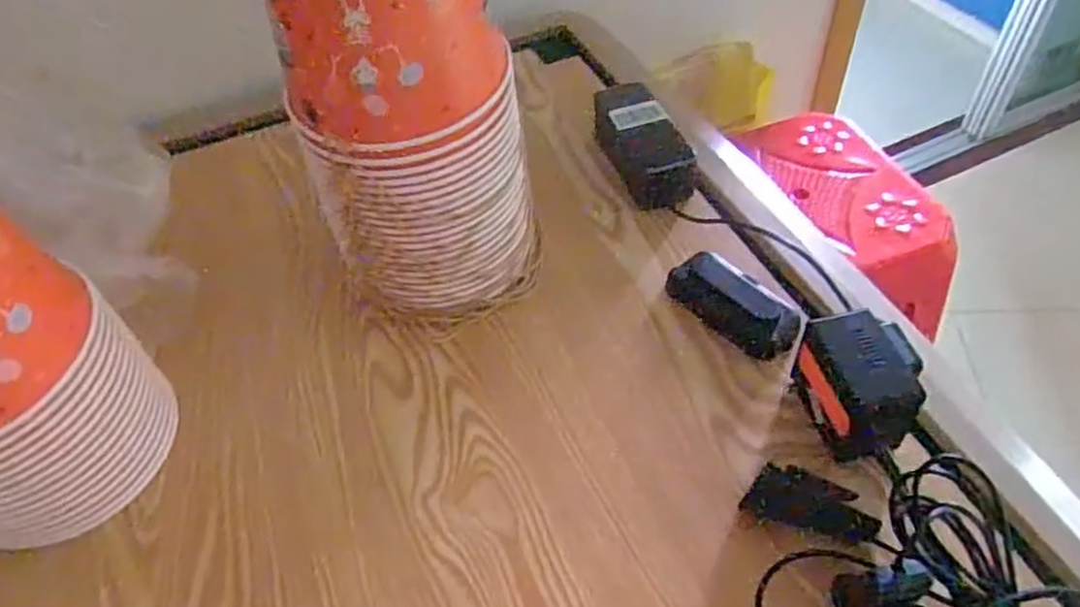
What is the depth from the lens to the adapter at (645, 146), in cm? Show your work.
Edge pixels: (608, 87), (682, 203)
Real size across the view ≈ 13.1 cm
Size in the image = √((682 - 608)² + (203 - 87)²) = 138 px
Focal length ≈ 750 px
Depth = focal length · real size / size in the image = 750 · 13.1 / 138 = 71.2 cm
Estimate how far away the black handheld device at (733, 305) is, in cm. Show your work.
Edge pixels: (672, 268), (790, 349)
Real size across the view ≈ 11.4 cm
Size in the image = √((790 - 672)² + (349 - 268)²) = 143 px
Depth = focal length · real size / size in the image = 750 · 11.4 / 143 = 59.8 cm
